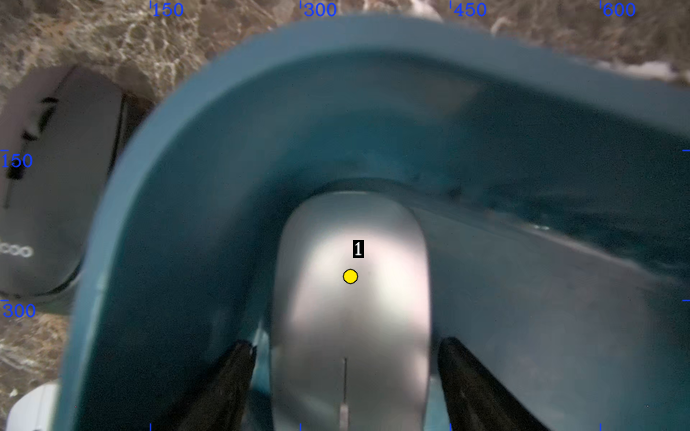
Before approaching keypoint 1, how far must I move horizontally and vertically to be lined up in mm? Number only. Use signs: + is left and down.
-2, -37
